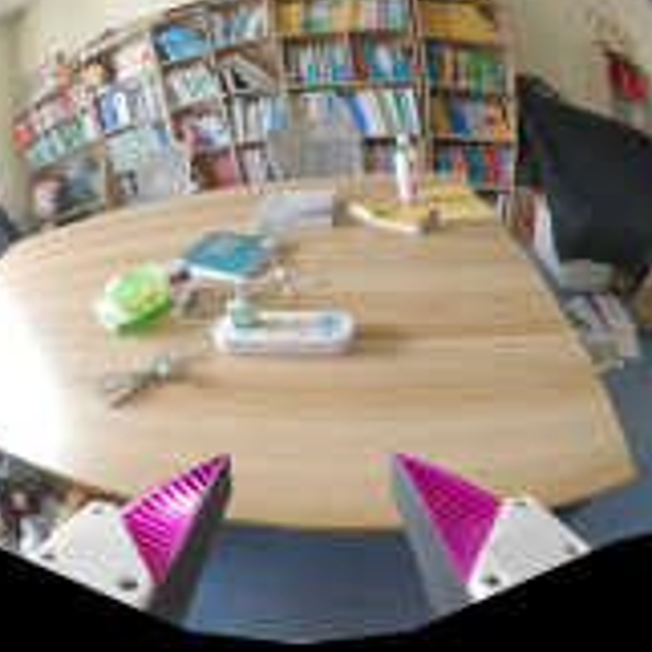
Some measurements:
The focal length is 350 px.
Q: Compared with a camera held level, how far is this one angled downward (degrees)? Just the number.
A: 40
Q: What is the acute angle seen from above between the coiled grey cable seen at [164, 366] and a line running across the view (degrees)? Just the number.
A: 35
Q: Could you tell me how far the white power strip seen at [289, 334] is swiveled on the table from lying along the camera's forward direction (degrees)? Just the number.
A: 80
